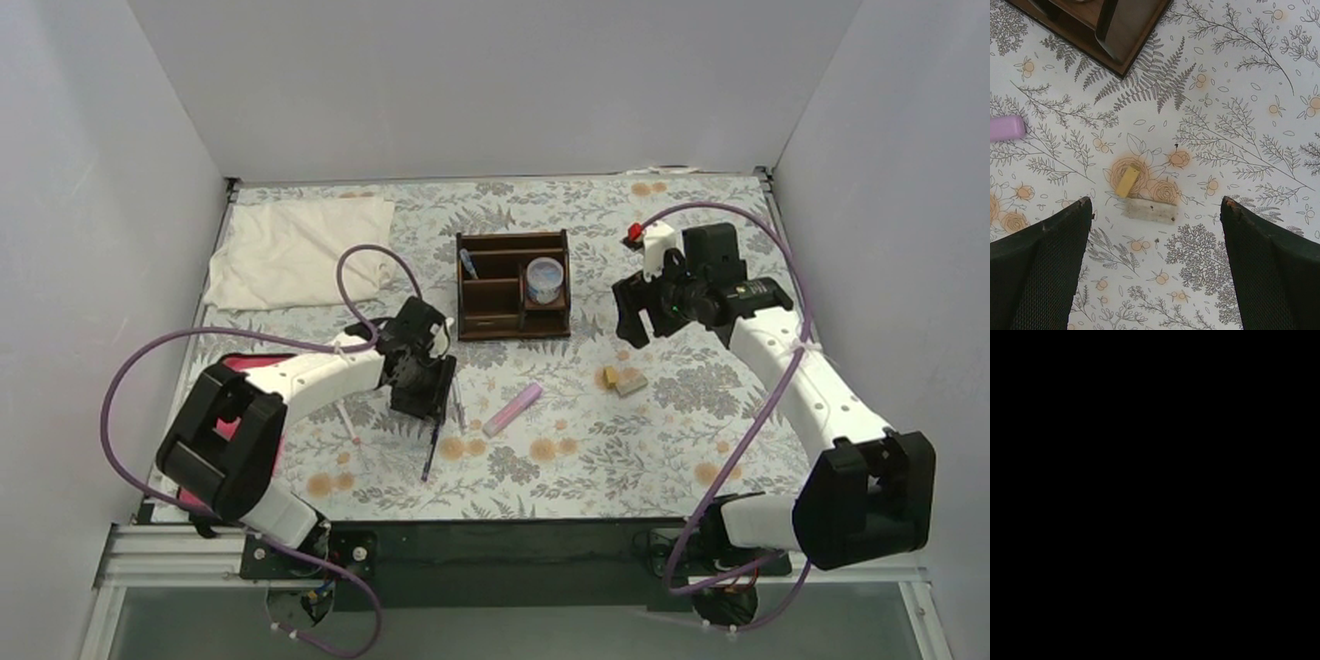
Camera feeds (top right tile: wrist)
### Horizontally speaking, is the tan block near column 1128, row 180 right of the tool tip?
No.

### Left/right offset of the whitish block near column 1151, row 209 with respect to the end effector (centimetres)?
Left by 0.5 cm.

### how far do the fingers have to go forward to get to the tan block near column 1128, row 180
In centimetres, please.
Approximately 8.0 cm.

